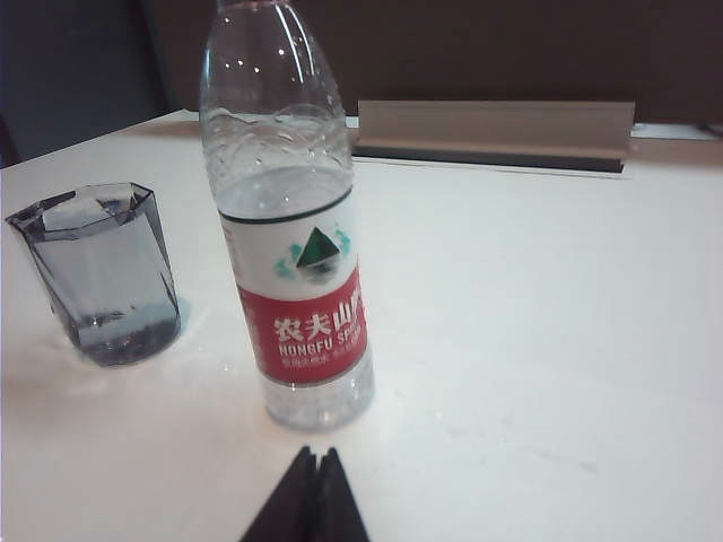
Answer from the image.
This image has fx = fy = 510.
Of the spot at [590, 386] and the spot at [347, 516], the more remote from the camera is the spot at [590, 386].
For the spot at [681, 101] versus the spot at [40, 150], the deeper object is the spot at [40, 150].
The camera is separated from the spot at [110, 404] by 30.8 centimeters.
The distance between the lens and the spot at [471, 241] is 44.8 centimeters.
